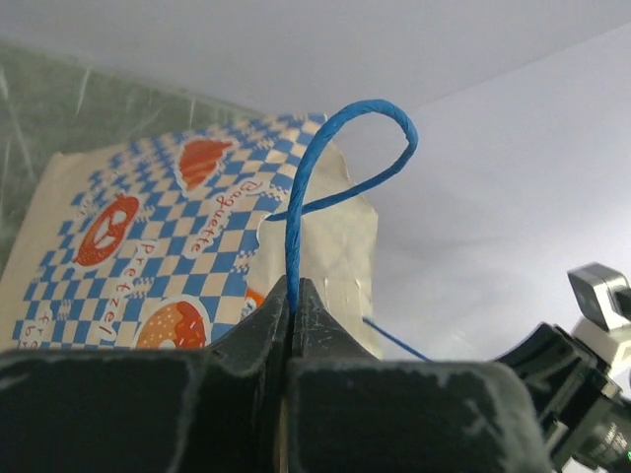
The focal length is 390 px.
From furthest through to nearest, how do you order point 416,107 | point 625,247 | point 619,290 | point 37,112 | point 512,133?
1. point 416,107
2. point 512,133
3. point 625,247
4. point 37,112
5. point 619,290

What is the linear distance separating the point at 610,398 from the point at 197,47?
529 millimetres

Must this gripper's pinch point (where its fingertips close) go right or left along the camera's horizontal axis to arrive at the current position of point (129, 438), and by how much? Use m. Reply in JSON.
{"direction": "left", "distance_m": 0.016}

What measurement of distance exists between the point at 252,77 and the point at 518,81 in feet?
1.492

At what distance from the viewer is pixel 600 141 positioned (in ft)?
1.968

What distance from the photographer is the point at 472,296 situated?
719 mm

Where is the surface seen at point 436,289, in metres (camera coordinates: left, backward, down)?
(-0.238, -0.755, 0.098)

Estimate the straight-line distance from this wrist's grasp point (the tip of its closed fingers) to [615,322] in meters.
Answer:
0.253

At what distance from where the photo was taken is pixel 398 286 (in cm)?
79.7

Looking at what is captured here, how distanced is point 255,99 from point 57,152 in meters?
0.321

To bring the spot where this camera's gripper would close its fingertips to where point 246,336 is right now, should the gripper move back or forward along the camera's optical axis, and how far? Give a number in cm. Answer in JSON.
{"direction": "back", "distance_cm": 6.0}

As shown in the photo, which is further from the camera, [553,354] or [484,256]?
[484,256]

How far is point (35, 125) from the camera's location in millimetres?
390

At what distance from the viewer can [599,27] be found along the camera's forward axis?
22.78 inches

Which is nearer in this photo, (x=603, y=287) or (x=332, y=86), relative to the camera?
(x=603, y=287)

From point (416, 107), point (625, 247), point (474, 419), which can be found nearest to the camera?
point (474, 419)

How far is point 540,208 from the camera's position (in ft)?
2.132

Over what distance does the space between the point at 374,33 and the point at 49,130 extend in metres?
0.404

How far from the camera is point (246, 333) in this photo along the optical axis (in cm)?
9.1

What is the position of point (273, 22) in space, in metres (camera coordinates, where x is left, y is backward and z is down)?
(0.048, -0.446, -0.253)

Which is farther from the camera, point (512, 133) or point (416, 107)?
point (416, 107)

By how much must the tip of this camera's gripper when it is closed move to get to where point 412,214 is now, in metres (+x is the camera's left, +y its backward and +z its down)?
(-0.195, -0.625, -0.069)

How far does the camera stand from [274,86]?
601mm

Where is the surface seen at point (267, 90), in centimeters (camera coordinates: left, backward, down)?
(7.5, -61.2, -23.7)

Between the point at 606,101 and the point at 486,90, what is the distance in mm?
182

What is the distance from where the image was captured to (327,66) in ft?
1.870

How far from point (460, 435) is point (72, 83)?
52.7 cm
